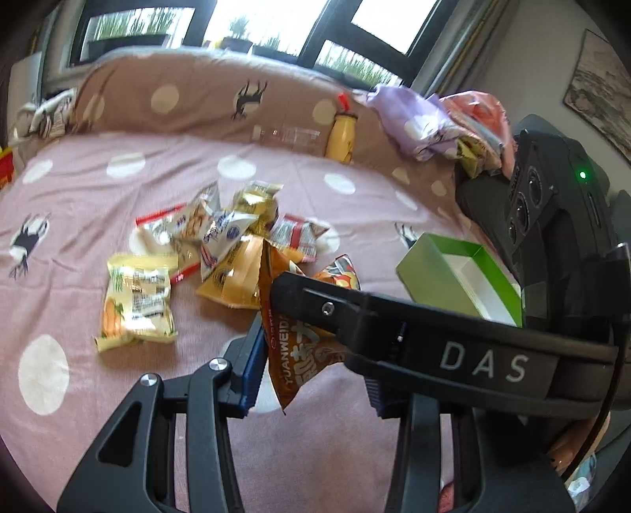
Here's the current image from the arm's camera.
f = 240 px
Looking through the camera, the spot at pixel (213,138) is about 17.5 in away.
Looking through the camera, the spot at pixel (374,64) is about 41.8 in away.
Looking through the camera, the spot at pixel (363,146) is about 24.3 in away.
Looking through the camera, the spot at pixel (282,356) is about 3.5 in away.
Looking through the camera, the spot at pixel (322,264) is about 11.4 in away.
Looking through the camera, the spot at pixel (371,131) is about 23.6 in away.
